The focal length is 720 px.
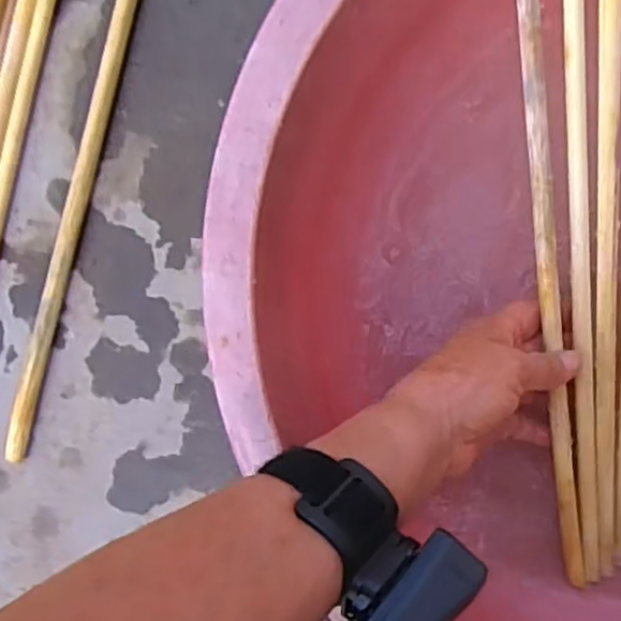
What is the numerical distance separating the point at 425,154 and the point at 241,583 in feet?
0.968

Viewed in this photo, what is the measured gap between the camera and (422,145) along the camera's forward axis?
17.94 inches

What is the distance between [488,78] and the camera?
1.446 ft

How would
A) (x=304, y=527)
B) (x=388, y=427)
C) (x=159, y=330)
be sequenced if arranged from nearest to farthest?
(x=304, y=527)
(x=388, y=427)
(x=159, y=330)

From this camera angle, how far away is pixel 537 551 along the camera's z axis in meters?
0.430

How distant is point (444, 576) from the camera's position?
11.62 inches

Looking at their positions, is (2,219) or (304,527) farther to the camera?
(2,219)

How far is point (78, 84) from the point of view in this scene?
544mm

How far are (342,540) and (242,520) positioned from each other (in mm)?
42

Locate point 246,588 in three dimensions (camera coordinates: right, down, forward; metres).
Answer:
(-0.022, 0.099, 0.253)

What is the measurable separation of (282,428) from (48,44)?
320 mm

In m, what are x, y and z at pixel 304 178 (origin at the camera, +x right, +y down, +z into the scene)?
(0.001, -0.066, 0.403)

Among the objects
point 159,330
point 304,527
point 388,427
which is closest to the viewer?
point 304,527

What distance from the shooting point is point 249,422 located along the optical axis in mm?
378

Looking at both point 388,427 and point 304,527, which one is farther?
point 388,427

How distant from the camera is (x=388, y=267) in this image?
45.7cm

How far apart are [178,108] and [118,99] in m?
0.038

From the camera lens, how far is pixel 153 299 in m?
0.533

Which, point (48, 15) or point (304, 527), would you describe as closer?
point (304, 527)

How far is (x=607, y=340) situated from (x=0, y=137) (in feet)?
1.368

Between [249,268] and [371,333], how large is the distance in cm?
11.4

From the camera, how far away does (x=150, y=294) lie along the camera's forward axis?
53.2cm

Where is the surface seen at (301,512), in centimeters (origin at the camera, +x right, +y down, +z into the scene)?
(-0.2, 8.2, 28.7)
